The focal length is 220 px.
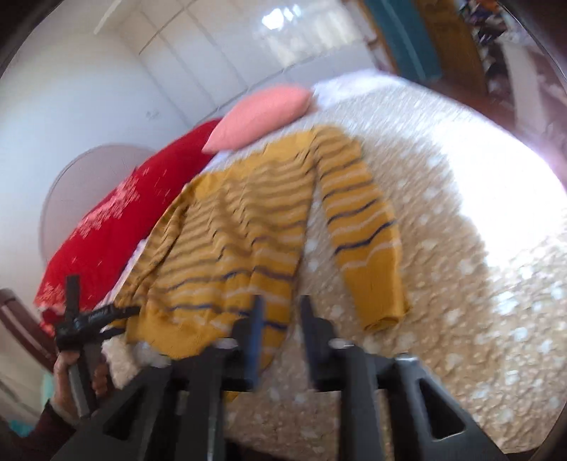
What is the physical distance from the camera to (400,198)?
0.180m

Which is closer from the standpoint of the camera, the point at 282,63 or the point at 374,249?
the point at 374,249

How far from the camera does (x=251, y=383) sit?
2.54 inches

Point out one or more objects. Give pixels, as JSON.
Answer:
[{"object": "sweater", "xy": [241, 231]}]

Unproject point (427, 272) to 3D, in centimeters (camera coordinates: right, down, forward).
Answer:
(10.1, 1.9, 12.3)

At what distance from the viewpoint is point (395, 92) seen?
1.295 ft

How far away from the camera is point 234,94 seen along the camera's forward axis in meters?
1.850

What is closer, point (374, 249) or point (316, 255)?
point (374, 249)

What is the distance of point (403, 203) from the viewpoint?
17.4 centimetres

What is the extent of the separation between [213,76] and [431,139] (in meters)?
2.381

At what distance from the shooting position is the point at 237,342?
0.080 metres

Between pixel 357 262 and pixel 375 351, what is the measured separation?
0.233 feet

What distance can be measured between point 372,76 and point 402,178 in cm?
90.3

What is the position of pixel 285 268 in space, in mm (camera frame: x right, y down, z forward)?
(5, 23, 204)

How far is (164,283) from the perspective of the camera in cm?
31.7

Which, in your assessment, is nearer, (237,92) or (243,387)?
(243,387)

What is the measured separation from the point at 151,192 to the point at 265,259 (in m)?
0.665

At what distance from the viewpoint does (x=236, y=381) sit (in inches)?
2.53
